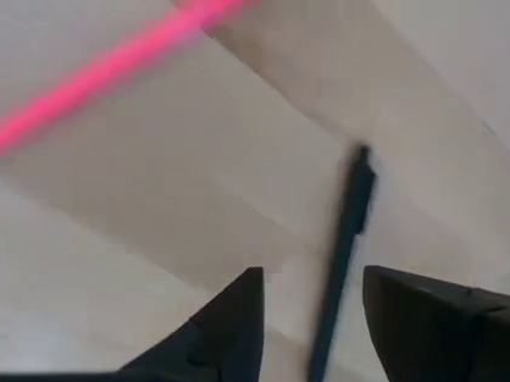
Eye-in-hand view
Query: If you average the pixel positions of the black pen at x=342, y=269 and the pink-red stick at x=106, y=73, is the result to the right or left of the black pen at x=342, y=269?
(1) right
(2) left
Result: (2)
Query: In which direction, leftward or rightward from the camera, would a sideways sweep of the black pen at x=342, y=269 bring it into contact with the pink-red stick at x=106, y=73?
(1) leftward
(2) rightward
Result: (1)
